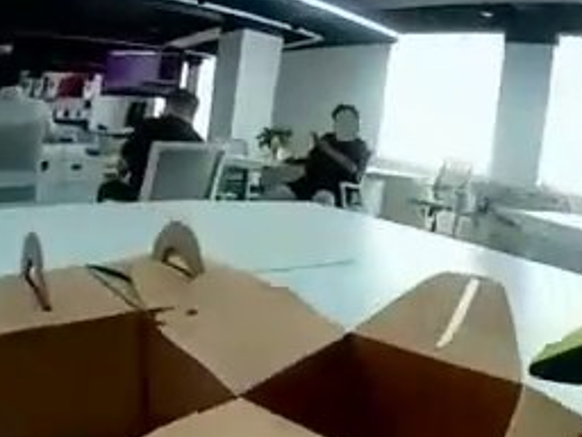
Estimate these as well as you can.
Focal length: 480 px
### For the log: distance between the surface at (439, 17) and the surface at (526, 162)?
Around 1920 mm, point to point.

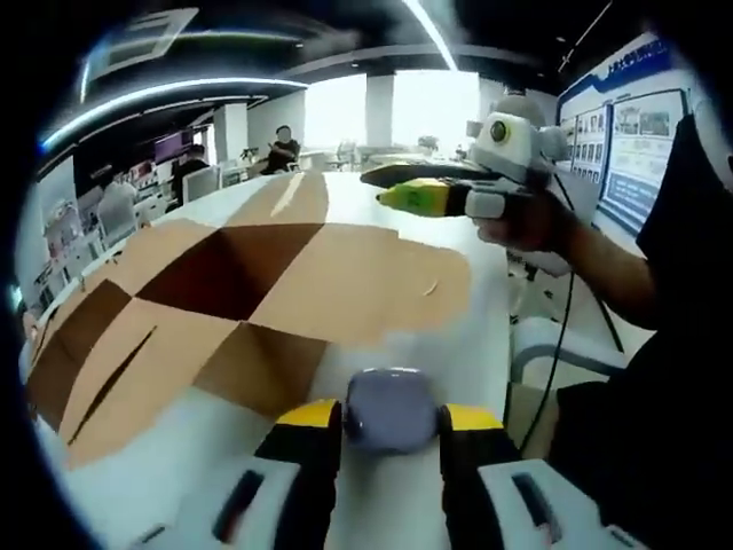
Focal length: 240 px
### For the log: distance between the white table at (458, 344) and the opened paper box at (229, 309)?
Around 187 mm, point to point.

